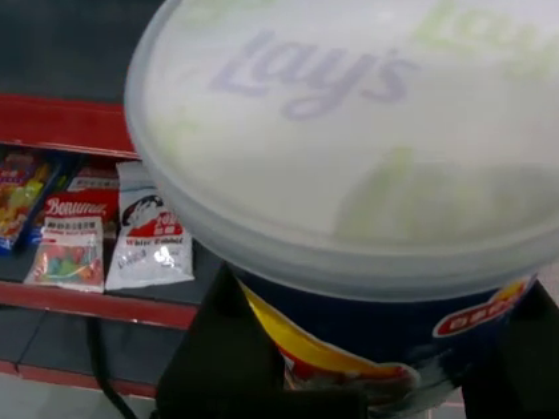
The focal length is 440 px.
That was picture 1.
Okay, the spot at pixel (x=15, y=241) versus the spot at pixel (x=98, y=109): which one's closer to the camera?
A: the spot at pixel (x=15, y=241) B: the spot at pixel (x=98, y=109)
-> B
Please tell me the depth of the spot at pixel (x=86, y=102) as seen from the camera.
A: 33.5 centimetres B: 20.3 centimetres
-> A
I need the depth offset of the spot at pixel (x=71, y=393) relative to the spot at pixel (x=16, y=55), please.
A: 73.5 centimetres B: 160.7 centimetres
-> A
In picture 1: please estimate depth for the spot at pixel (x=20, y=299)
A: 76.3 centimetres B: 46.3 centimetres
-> A
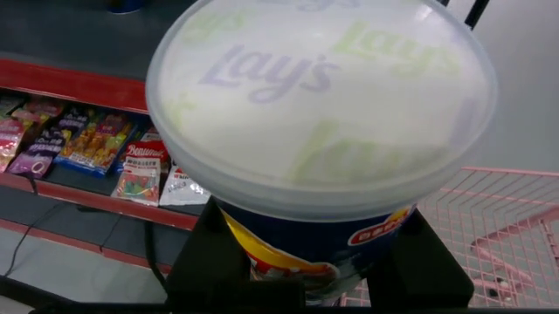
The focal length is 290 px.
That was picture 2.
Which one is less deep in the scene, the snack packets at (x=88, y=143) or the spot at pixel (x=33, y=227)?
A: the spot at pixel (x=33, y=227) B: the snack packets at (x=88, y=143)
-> B
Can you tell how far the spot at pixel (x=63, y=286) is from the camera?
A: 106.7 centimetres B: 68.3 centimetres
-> A
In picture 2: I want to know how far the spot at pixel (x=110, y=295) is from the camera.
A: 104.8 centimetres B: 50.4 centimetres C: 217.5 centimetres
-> A
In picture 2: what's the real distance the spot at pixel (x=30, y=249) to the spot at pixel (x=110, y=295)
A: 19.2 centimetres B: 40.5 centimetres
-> B
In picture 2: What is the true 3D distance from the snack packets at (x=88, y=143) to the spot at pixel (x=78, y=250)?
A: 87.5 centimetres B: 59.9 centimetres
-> B
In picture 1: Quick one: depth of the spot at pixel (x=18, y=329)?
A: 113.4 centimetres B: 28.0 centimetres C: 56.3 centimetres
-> A
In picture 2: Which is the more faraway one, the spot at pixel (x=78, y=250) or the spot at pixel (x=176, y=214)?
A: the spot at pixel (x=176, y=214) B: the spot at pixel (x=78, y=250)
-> B
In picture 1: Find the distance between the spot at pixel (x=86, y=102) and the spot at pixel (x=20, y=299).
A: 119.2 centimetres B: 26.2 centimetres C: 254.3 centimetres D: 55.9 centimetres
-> D
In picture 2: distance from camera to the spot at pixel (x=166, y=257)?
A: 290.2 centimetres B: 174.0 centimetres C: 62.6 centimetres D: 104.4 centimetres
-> D
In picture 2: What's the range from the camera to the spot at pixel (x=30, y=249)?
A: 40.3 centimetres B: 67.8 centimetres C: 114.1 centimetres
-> C
